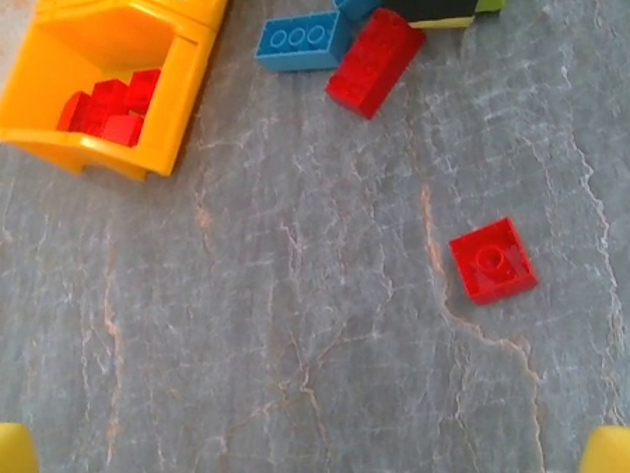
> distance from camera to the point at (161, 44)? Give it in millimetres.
roughly 446 mm
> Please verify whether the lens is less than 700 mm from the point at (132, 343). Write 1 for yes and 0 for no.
1
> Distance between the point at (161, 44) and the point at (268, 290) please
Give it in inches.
roughly 9.1 in
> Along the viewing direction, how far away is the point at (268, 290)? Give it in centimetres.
roughly 35.6 cm
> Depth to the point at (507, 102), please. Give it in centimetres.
roughly 31.2 cm
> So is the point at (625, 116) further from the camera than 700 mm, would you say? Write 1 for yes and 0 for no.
0
